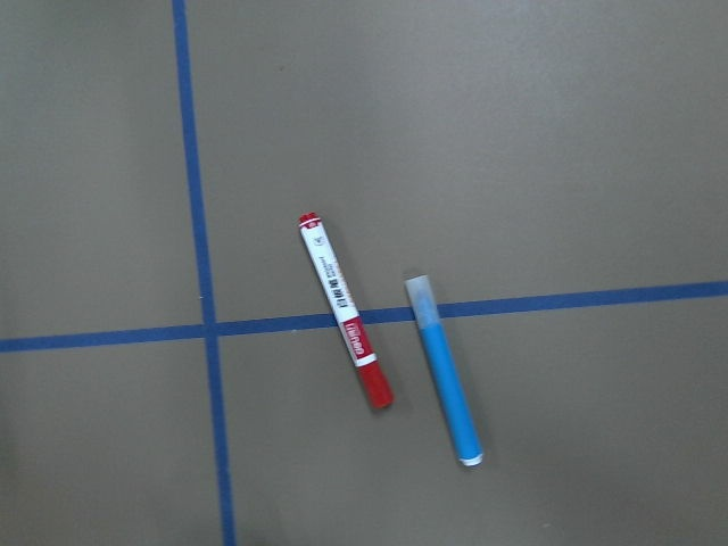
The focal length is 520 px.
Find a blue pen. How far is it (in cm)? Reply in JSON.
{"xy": [463, 432], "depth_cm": 34.8}
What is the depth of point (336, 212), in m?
0.38
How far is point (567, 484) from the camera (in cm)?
35.9
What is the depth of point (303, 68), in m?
0.39
